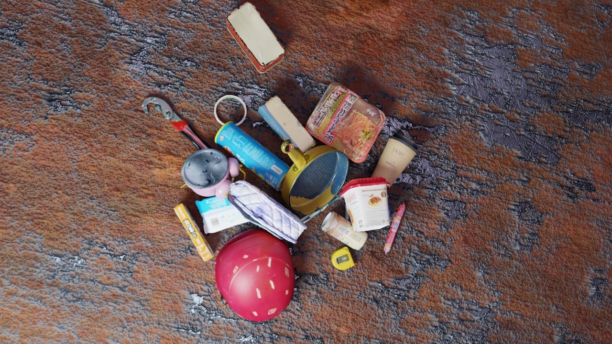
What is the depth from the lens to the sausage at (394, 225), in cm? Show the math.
Edge pixels: (403, 203), (385, 253)
Actual size across the view ≈ 15.0 cm
Apparent size = √((403 − 385)² + (253 − 203)²) = 53 px
Focal length ≈ 440 px
Depth = focal length × actual size ÷ apparent size = 440 × 15.0 ÷ 53 = 124.5 cm
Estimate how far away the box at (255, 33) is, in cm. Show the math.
Edge pixels: (235, 9), (275, 64)
Actual size across the view ≈ 18.2 cm
Apparent size = √((275 − 235)² + (64 − 9)²) = 68 px
Depth = focal length × actual size ÷ apparent size = 440 × 18.2 ÷ 68 = 117.8 cm
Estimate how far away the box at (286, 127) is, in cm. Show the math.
Edge pixels: (265, 102), (306, 151)
Actual size across the view ≈ 16.8 cm
Apparent size = √((306 − 265)² + (151 − 102)²) = 64 px
Depth = focal length × actual size ÷ apparent size = 440 × 16.8 ÷ 64 = 115.5 cm
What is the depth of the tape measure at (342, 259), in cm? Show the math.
Edge pixels: (337, 249), (346, 269)
Actual size across the view ≈ 5.9 cm
Apparent size = √((346 − 337)² + (269 − 249)²) = 22 px
Depth = focal length × actual size ÷ apparent size = 440 × 5.9 ÷ 22 = 118.0 cm
